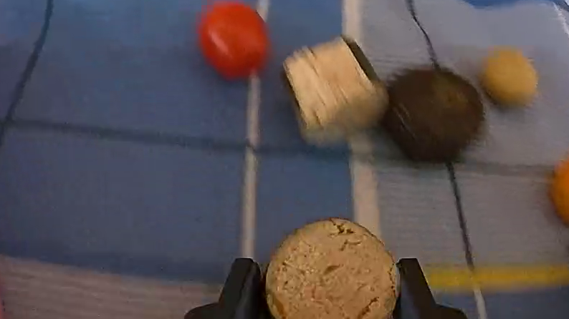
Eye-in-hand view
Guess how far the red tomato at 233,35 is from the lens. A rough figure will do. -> I'd say 15 cm.
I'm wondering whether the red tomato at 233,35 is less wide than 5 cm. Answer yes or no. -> Yes.
